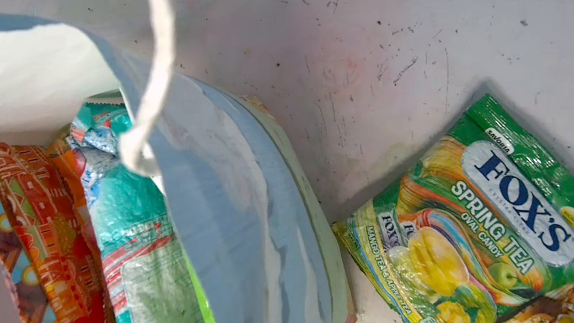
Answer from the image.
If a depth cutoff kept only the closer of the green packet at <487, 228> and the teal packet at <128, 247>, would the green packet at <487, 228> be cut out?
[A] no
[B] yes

B

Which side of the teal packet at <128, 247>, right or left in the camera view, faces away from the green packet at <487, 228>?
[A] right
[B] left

B

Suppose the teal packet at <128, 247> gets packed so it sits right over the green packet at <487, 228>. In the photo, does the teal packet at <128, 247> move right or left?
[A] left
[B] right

B

